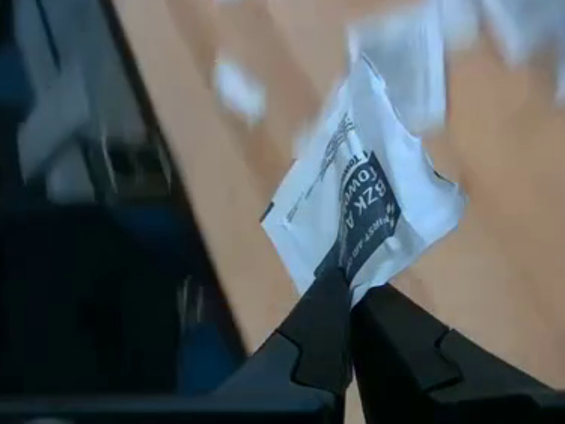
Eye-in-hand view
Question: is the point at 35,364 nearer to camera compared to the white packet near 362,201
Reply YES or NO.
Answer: NO

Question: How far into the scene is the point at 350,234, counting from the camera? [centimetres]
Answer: The point at 350,234 sits about 10.2cm away.

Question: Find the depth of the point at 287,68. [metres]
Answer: Estimated at 0.289m.

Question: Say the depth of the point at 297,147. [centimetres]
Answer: About 28.4cm from the camera.

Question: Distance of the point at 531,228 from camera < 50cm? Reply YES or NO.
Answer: YES

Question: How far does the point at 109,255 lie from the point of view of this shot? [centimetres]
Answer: Maybe 70.0cm.

